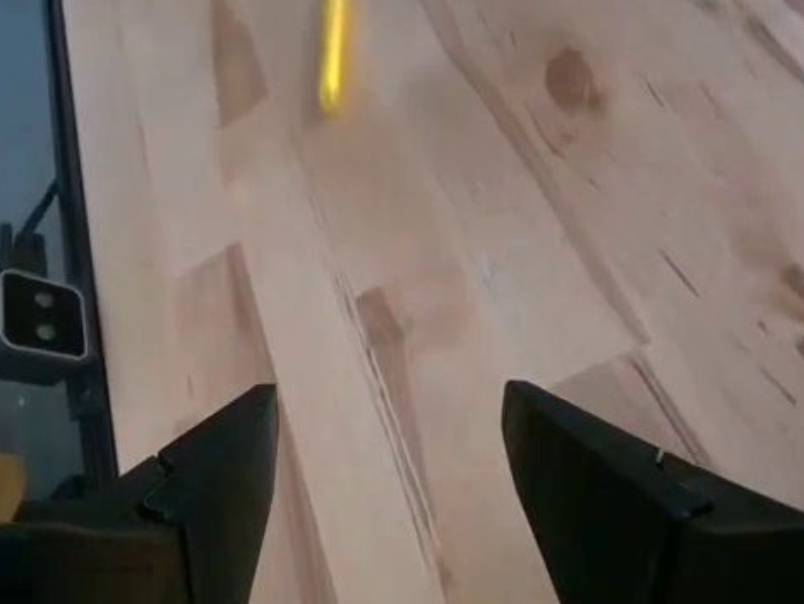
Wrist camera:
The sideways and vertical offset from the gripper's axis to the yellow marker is 2 centimeters left and 8 centimeters up.
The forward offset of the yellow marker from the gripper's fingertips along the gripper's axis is 20 centimeters.
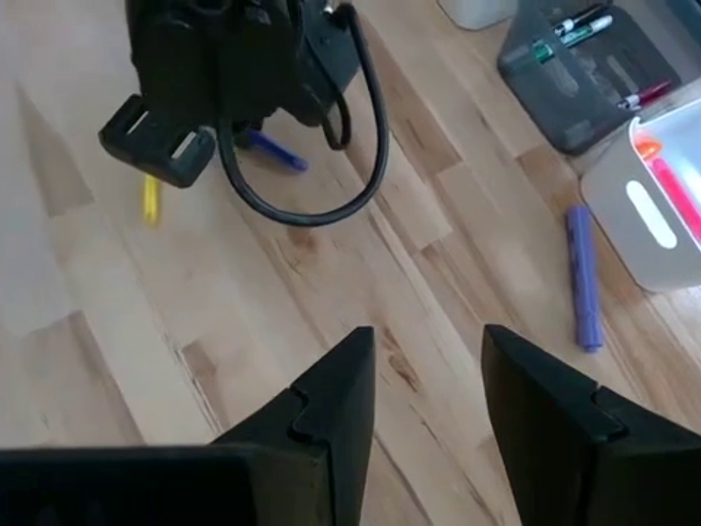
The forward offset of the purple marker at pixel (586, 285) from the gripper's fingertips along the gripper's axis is 26 centimeters.
